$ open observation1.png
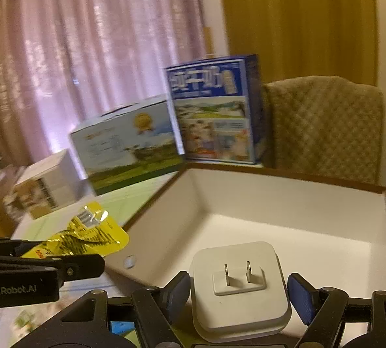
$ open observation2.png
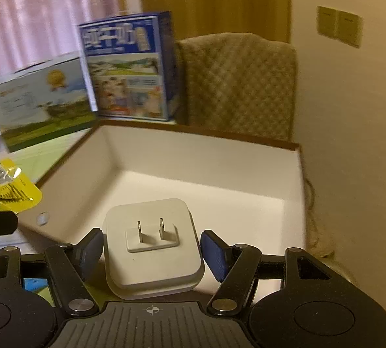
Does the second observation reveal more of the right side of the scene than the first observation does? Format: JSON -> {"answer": "yes"}
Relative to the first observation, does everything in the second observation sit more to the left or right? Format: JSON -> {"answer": "left"}
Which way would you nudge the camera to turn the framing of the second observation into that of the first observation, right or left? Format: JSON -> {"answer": "left"}
